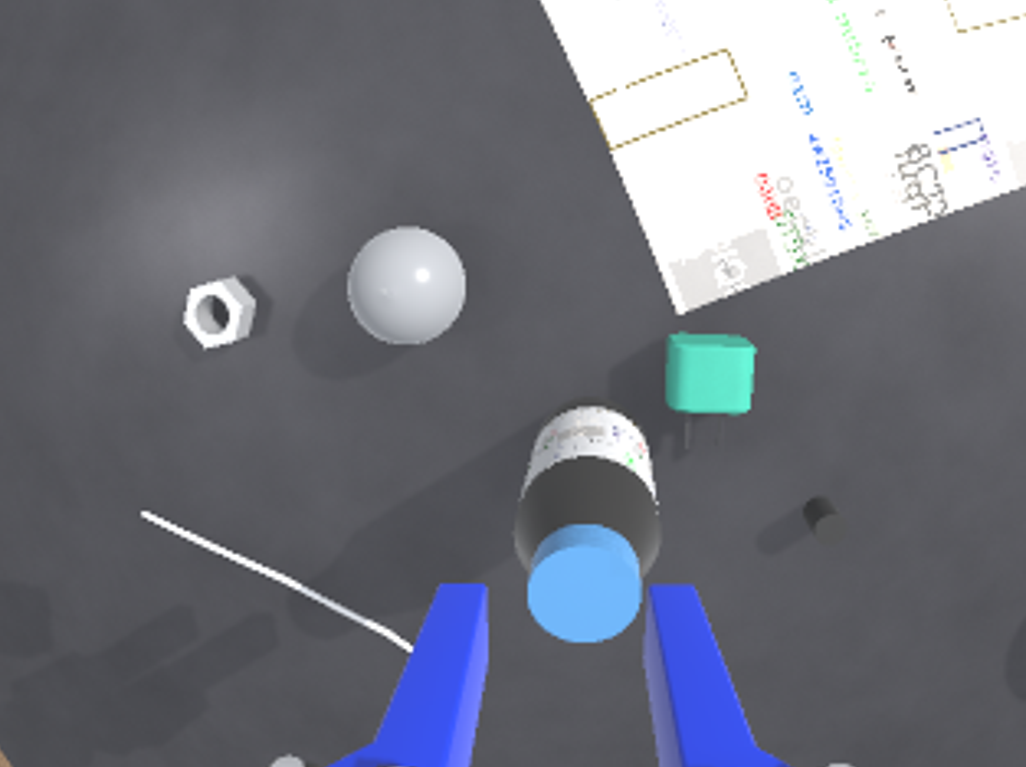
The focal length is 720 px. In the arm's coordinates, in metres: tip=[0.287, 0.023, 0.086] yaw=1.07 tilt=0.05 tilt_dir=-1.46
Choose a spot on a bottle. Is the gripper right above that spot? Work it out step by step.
Bottle: at (588, 519)
Where the gripper would land: (577, 495)
Gap right in the picture ≈ 0.003 m
Gap up in the picture ≈ -0.003 m
Picture right, in the arm's axes = (cos(yaw), sin(yaw)) = (cos(1.07), sin(1.07)) = (0.480, 0.877)
Picture up, in the arm's axes = (-sin(yaw), cos(yaw)) = (-0.877, 0.480)
Move = gap right · picture right + gap up · picture up = 0.003 · (0.480, 0.877) + (-0.003) · (-0.877, 0.480) = (0.004, 0.001) m
New position = tip + move = (0.287, 0.023) + (0.004, 0.001) = (0.291, 0.024) m
Distance to move = √(0.004² + 0.001²) = 0.004 m
Lined up (within 0.02 m)? 0.004 < 0.02, so yes
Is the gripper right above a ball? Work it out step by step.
Ball: at (408, 286)
Where the gripper would land: (577, 495)
Gap right in the picture ≈ -0.059 m
Gap up in the picture ≈ 0.053 m
Picture right, in the arm's axes = (cos(yaw), sin(yaw)) = (cos(1.07), sin(1.07)) = (0.480, 0.877)
Picture up, in the arm's axes = (-sin(yaw), cos(yaw)) = (-0.877, 0.480)
Move = gap right · picture right + gap up · picture up = -0.059 · (0.480, 0.877) + 0.053 · (-0.877, 0.480) = (-0.075, -0.026) m
New position = tip + move = (0.287, 0.023) + (-0.075, -0.026) = (0.212, -0.003) m
Distance to move = √((-0.075)² + (-0.026)²) = 0.079 m
Lined up (within 0.02 m)? 0.079 ≥ 0.02, so no
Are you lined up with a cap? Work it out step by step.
Cap: at (824, 519)
Where the gripper would land: (577, 495)
Gap right in the picture ≈ 0.097 m
Gap up in the picture ≈ -0.038 m
Picture right, in the arm's axes = (cos(yaw), sin(yaw)) = (cos(1.07), sin(1.07)) = (0.480, 0.877)
Picture up, in the arm's axes = (-sin(yaw), cos(yaw)) = (-0.877, 0.480)
Move = gap right · picture right + gap up · picture up = 0.097 · (0.480, 0.877) + (-0.038) · (-0.877, 0.480) = (0.080, 0.067) m
New position = tip + move = (0.287, 0.023) + (0.080, 0.067) = (0.367, 0.090) m
Distance to move = √(0.080² + 0.067²) = 0.104 m
Lined up (within 0.02 m)? 0.104 ≥ 0.02, so no
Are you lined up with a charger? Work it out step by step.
Charger: at (709, 378)
Where the gripper would land: (577, 495)
Gap right in the picture ≈ 0.045 m
Gap up in the picture ≈ 0.020 m
Picture right, in the arm's axes = (cos(yaw), sin(yaw)) = (cos(1.07), sin(1.07)) = (0.480, 0.877)
Picture up, in the arm's axes = (-sin(yaw), cos(yaw)) = (-0.877, 0.480)
Move = gap right · picture right + gap up · picture up = 0.045 · (0.480, 0.877) + 0.020 · (-0.877, 0.480) = (0.004, 0.049) m
New position = tip + move = (0.287, 0.023) + (0.004, 0.049) = (0.291, 0.072) m
Distance to move = √(0.004² + 0.049²) = 0.049 m
Lined up (within 0.02 m)? 0.049 ≥ 0.02, so no
